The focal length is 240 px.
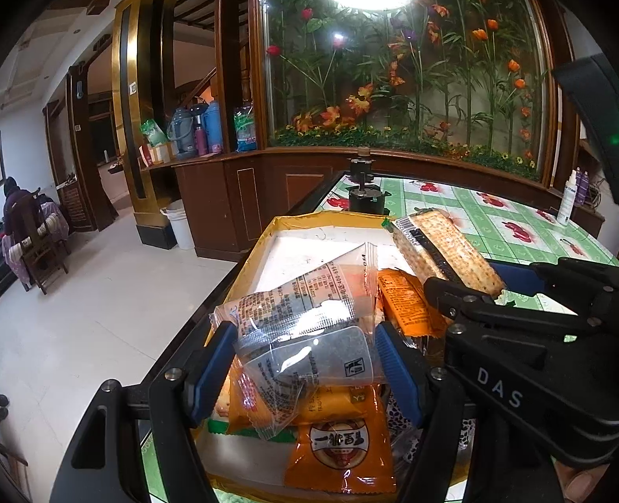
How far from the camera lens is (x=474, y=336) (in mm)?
63

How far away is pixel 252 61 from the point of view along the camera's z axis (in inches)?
42.06

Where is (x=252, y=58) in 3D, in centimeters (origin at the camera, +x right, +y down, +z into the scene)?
(-32.4, -113.7, 105.4)

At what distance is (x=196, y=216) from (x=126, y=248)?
3.860 feet

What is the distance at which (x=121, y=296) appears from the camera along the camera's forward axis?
1362 millimetres

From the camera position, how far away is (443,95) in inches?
38.66

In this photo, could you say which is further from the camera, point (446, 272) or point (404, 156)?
point (404, 156)

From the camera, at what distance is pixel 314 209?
16.94 inches

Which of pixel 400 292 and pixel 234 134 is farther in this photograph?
pixel 234 134

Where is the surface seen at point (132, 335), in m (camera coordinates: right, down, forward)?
(-1.041, 0.487, 1.082)

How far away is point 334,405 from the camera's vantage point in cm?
11.3

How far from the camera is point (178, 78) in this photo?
4.840 ft

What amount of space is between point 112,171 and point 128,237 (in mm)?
1941

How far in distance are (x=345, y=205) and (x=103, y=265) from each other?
242.7 centimetres

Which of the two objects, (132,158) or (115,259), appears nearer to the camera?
(132,158)

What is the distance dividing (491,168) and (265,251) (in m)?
1.418

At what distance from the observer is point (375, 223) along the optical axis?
30.6cm

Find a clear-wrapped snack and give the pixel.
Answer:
(304,310)
